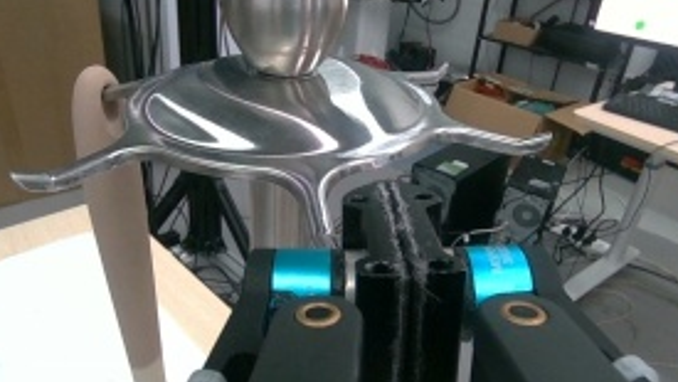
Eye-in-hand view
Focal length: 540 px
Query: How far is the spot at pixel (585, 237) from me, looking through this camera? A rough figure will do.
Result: 1.97 m.
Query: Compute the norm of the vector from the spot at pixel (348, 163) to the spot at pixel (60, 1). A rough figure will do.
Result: 1.97 m.
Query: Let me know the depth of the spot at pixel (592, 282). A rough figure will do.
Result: 1.69 m.
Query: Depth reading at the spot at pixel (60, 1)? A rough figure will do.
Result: 1.74 m.
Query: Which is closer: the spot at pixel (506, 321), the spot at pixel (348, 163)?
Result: The spot at pixel (506, 321).
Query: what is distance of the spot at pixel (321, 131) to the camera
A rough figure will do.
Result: 0.13 m.
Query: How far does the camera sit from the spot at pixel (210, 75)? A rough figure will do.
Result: 0.15 m.
